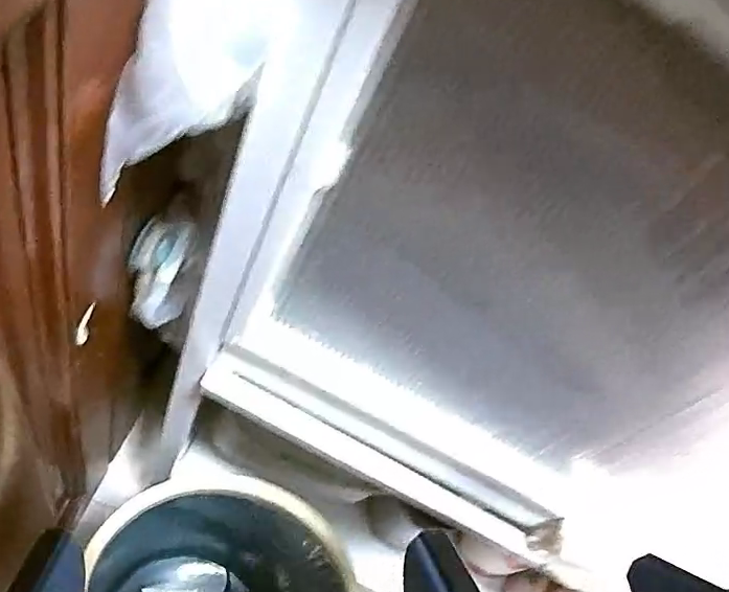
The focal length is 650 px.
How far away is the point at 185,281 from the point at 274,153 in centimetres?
15.8

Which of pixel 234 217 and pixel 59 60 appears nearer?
pixel 59 60

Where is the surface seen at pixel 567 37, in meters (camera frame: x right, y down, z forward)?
(0.065, -0.080, 0.181)

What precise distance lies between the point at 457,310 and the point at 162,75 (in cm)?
16.9

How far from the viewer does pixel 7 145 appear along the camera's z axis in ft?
0.56

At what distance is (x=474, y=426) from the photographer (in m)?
0.36

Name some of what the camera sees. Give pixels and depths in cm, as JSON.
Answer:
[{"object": "white-framed frosted panel", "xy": [604, 219], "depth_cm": 23.1}]

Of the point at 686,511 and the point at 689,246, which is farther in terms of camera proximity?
the point at 686,511

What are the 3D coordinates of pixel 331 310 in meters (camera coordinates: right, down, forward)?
(-0.017, 0.007, 0.326)

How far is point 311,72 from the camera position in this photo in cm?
21.4

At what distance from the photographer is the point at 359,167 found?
0.25m

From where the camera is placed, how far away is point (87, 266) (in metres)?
0.29

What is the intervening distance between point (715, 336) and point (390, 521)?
1.518ft

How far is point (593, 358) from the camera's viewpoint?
0.29 metres

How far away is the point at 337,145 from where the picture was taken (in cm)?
24.4

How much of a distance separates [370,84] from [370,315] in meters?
0.13

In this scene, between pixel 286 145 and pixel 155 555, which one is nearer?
pixel 286 145

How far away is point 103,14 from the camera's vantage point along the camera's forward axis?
173mm
